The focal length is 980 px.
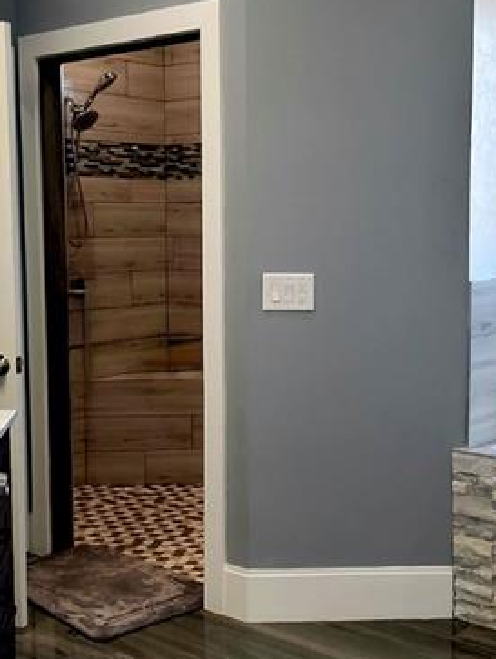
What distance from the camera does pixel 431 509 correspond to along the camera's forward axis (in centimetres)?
330

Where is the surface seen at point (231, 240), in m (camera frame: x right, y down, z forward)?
(-0.05, -0.29, 3.25)

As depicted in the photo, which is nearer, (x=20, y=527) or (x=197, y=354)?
(x=20, y=527)

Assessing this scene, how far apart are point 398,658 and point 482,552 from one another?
0.47 meters

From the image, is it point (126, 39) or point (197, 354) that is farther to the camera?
point (197, 354)

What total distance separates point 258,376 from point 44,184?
124 centimetres

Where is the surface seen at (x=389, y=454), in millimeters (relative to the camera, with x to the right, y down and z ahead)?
(477, 422, 3287)

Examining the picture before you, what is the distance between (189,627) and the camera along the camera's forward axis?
10.7 ft

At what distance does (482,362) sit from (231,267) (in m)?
0.91

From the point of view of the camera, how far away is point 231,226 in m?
3.25

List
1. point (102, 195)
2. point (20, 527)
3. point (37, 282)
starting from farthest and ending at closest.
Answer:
point (102, 195) > point (37, 282) > point (20, 527)

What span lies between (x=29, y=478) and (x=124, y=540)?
0.58 meters

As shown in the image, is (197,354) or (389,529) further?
(197,354)

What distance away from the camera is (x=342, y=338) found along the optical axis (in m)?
3.24

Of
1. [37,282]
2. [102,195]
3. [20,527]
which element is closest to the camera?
[20,527]

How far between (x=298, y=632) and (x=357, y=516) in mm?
426

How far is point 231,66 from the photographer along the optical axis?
3186mm

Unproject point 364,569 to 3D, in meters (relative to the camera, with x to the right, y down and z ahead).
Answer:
(0.39, 0.81, 3.31)

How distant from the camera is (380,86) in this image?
125 inches

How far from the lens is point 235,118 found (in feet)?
10.5

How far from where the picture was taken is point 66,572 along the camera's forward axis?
3.78m

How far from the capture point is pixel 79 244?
17.8 feet

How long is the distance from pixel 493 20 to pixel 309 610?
208 cm
